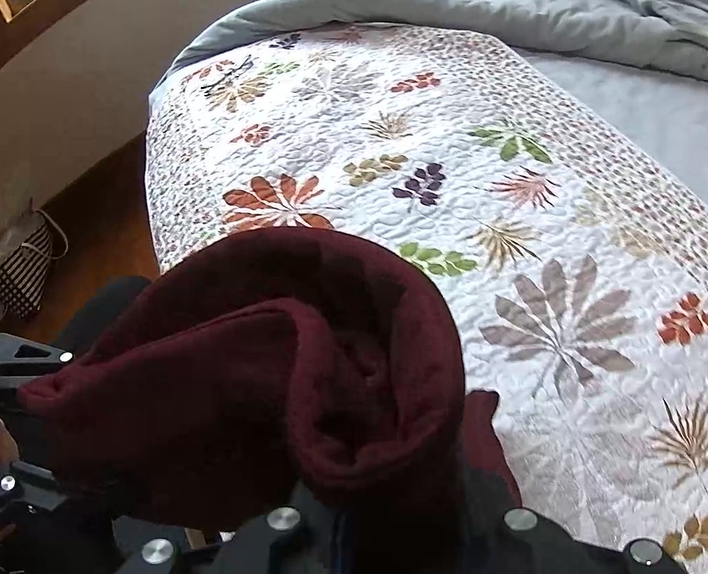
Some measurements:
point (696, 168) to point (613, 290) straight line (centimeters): 33.5
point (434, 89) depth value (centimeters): 65.8
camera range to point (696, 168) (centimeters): 48.3
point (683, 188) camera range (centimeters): 46.6
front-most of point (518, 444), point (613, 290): point (518, 444)
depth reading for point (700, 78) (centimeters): 60.1
